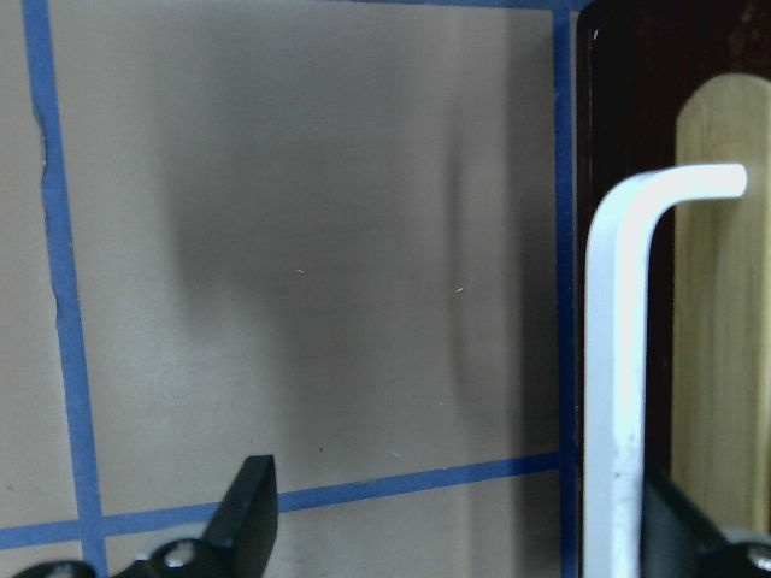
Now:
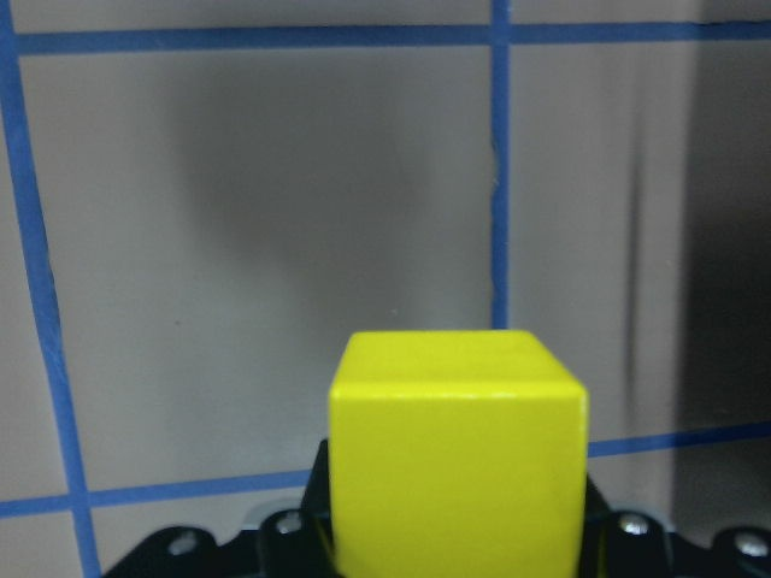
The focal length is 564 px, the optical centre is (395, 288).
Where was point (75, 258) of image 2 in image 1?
out of view
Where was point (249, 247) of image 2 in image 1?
out of view
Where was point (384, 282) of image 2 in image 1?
out of view
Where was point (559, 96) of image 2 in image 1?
[117, 57]
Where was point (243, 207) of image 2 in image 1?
out of view
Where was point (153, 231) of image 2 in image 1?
out of view
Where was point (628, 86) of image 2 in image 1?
[212, 48]
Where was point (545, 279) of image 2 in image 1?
[124, 290]
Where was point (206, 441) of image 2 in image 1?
out of view
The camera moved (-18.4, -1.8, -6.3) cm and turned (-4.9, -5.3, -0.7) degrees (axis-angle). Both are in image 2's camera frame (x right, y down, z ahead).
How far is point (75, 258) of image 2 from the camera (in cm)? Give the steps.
In image 1: out of view, so can't triangulate
Depth by eye ≈ 28.7 cm
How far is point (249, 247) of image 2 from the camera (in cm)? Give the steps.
In image 1: out of view, so can't triangulate
Depth by eye ≈ 29.9 cm
